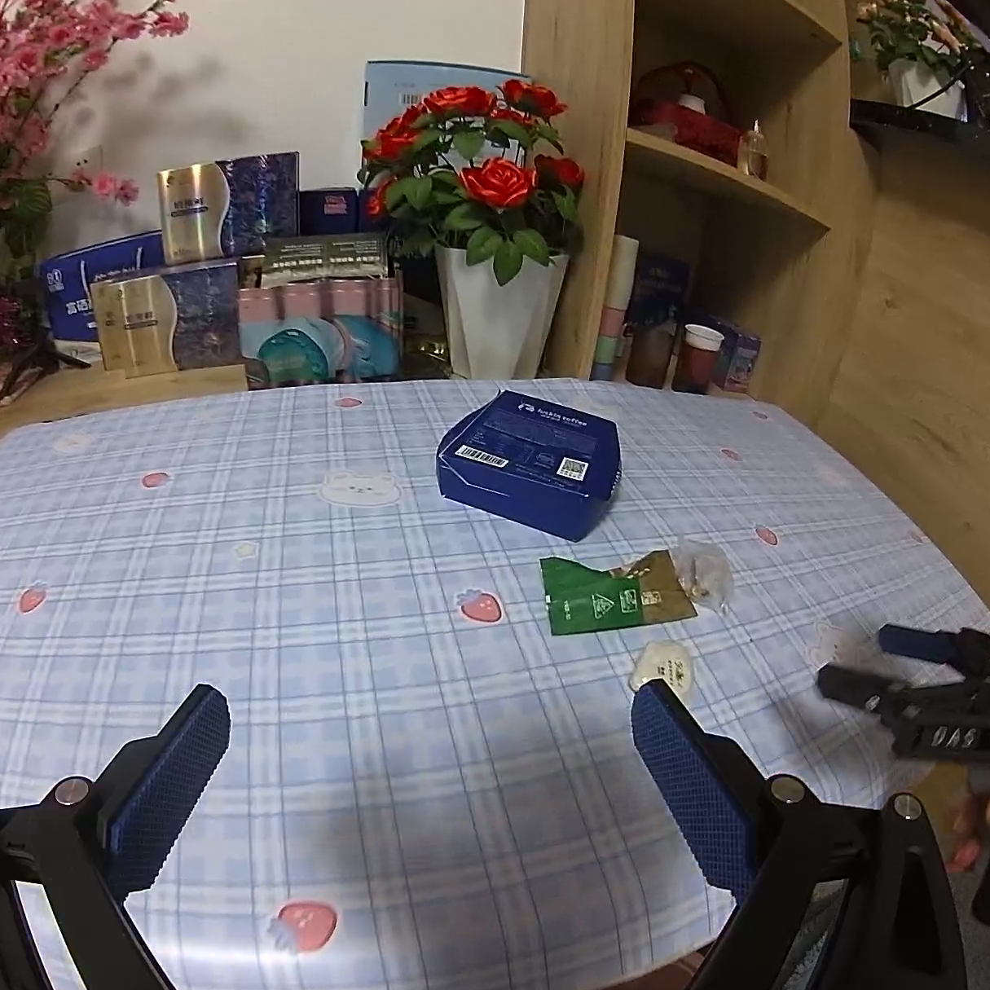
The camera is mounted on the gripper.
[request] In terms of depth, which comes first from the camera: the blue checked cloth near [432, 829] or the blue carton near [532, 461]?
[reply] That would be the blue checked cloth.
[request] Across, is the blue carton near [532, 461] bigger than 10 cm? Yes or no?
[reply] Yes.
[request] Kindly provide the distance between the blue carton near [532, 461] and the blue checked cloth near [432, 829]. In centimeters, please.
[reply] Around 27.4 cm, point to point.
